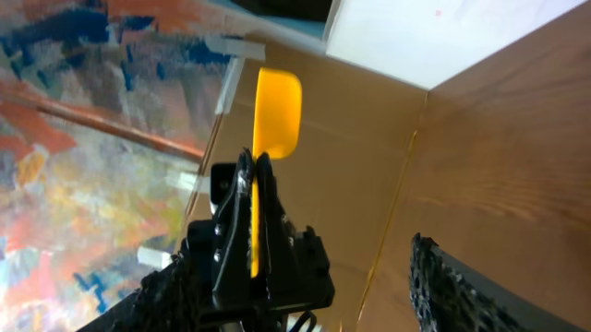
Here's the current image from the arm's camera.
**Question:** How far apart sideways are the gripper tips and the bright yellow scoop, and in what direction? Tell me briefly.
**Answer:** 10 millimeters to the left, approximately.

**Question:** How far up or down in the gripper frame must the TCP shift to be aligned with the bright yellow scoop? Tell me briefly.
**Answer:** Go 26 millimeters up.

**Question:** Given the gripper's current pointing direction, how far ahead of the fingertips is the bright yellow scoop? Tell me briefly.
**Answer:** Estimated 115 millimeters.

